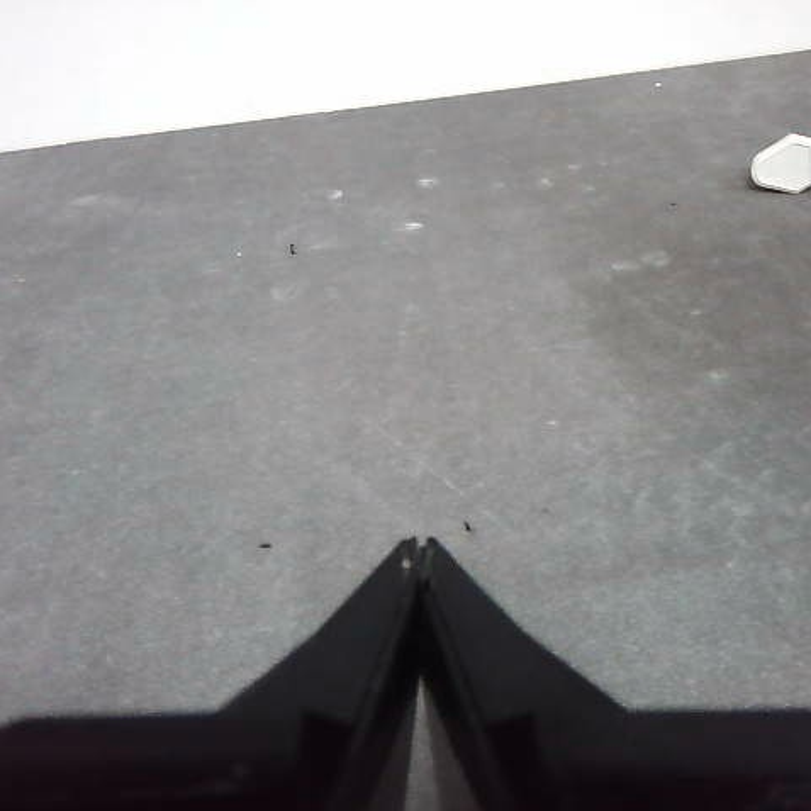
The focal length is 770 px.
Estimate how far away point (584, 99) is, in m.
0.654
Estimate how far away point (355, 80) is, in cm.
68.0
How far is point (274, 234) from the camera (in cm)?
49.4
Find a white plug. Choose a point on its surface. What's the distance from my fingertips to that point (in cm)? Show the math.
Where the fingertips would meet: pixel (424, 593), depth ≈ 12.3 cm
White plug: pixel (788, 165), depth ≈ 47.0 cm
Ahead = object depth - fingertip depth = 47.0 - 12.3 = 34.7 cm
Right of the fingertips ≈ 22.3 cm
Down from the fingertips ≈ -17.7 cm
Distance = √(ahead² + right² + down²) = √(34.7² + 22.3² + (-17.7)²) = 44.9 cm
